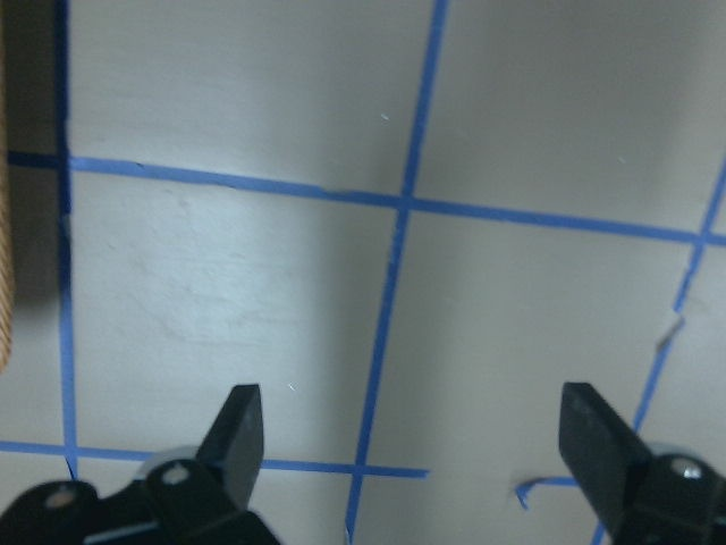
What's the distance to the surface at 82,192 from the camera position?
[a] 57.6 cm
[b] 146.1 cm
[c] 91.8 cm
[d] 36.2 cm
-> d
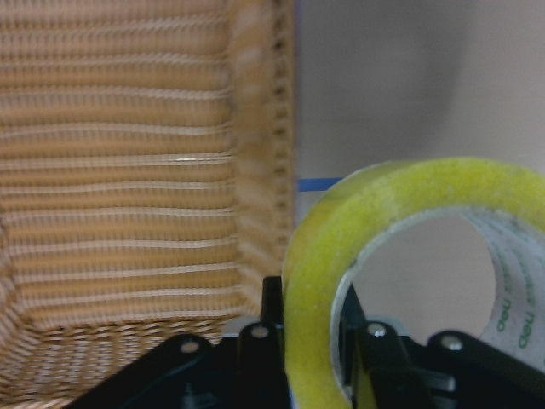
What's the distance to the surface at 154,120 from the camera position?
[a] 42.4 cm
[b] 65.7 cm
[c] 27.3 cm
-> c
